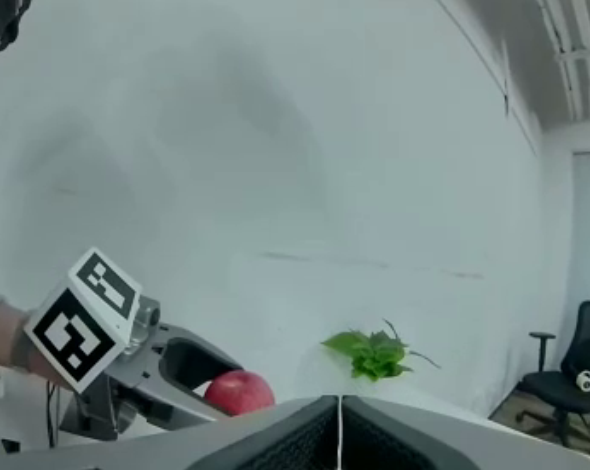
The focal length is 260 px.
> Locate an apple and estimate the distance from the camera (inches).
(241, 392), 9.3 in
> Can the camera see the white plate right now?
No
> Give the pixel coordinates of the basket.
I can't tell, because I don't see any basket.
